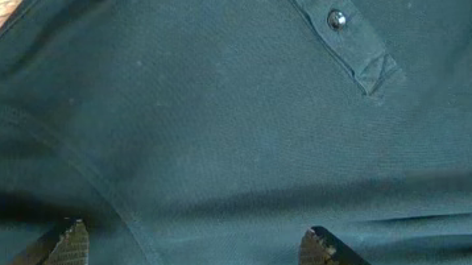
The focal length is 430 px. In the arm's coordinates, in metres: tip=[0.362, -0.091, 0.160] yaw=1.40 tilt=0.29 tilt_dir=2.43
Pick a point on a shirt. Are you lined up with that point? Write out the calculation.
Shirt: pixel (302, 56)
Going straight down, the gripper lands at: (152, 89)
Offset right in the image ≈ 0.094 m
Offset up in the image ≈ 0.020 m
Image right, in the arm's axes = (cos(yaw), sin(yaw)) = (cos(1.40), sin(1.40)) = (0.170, 0.985)
Image up, in the arm's axes = (-sin(yaw), cos(yaw)) = (-0.985, 0.170)
Move = offset right × image right + offset up × image up = 0.094 × (0.170, 0.985) + 0.020 × (-0.985, 0.170) = (-0.004, 0.096) m
Target = tip + move = (0.362, -0.091) + (-0.004, 0.096) = (0.358, 0.005) m
Length of the move = √((-0.004)² + 0.096²) = 0.096 m
Lined up (within 0.02 m)? 0.096 ≥ 0.02, so no
